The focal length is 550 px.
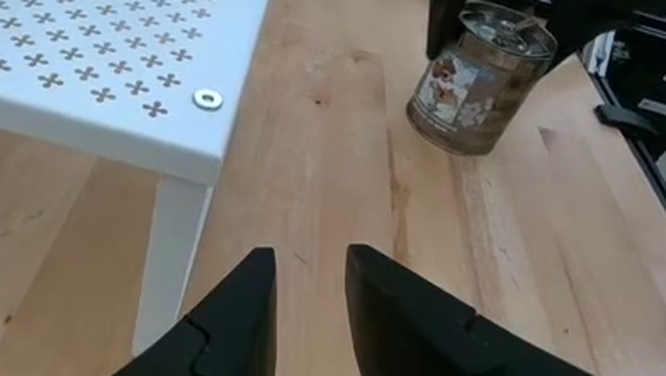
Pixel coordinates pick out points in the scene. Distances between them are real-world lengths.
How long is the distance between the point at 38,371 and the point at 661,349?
1.138 feet

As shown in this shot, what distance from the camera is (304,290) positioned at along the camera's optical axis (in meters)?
0.30

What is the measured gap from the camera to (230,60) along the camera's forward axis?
18.6cm

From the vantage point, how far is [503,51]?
0.38 metres

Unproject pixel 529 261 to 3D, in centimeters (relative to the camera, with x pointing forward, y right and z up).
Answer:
(37.7, 12.4, -4.7)

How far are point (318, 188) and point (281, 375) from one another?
13.3cm

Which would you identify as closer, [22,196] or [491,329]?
[491,329]

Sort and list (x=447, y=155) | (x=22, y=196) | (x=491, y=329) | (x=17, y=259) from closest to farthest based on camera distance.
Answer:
(x=491, y=329) → (x=17, y=259) → (x=22, y=196) → (x=447, y=155)

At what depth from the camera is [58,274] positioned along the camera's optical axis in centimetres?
25.4

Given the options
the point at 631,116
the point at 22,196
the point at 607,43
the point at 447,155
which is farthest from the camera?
the point at 607,43

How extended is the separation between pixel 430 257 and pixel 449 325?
27.9cm

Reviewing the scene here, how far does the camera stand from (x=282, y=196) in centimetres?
34.3

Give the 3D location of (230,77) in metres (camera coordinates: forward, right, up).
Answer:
(0.179, -0.034, 0.037)

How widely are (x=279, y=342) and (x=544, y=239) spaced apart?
214mm

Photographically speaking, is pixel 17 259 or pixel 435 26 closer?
pixel 17 259

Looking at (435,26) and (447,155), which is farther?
(447,155)

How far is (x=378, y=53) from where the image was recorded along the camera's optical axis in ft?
1.67

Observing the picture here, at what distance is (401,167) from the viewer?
401 millimetres

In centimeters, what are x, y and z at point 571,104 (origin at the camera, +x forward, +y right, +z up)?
(55.8, 22.5, 8.0)

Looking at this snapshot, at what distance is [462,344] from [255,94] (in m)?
0.36

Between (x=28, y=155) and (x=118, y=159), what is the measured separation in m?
0.18

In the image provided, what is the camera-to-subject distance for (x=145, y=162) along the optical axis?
15.3 cm

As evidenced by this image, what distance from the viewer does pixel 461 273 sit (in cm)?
34.8
